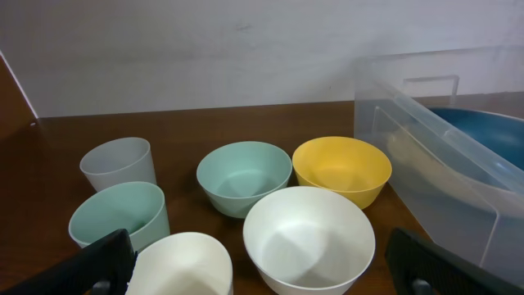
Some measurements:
### Relative to the gripper's fingertips, which is farther away, the white cup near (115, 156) or the white bowl near (309, 236)?
white cup

### are your jaws right of the small teal bowl near (244, 170)?
yes

### I need the small teal bowl near (244, 170) at the yellow bowl near (341, 165). Do I move it left or right in the picture?
right

### From the white bowl near (309, 236), is the small teal bowl near (244, 170) down or up in the frame?
up

### Does 64 centimeters of forward motion undershoot the small teal bowl near (244, 170), in terms of where the gripper's fingertips end up?
no

